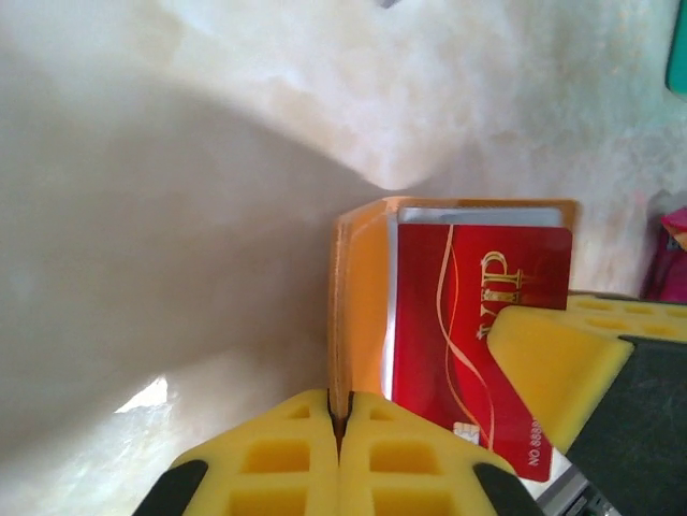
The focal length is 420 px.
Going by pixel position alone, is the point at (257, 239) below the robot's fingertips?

no

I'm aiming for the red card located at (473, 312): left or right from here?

right

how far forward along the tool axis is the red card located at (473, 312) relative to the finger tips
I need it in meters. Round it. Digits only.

0.05

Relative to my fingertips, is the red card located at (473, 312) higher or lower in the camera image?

higher

